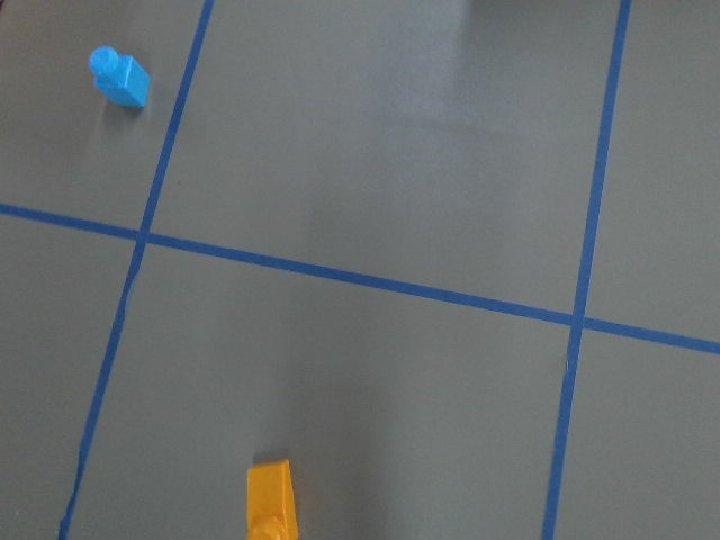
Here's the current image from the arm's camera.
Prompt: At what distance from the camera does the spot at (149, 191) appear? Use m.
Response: Approximately 0.491 m.

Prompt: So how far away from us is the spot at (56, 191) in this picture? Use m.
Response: Approximately 0.496 m.

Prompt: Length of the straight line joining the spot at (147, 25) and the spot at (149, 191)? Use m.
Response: Approximately 0.174 m.

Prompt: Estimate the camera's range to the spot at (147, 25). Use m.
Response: Approximately 0.520 m.

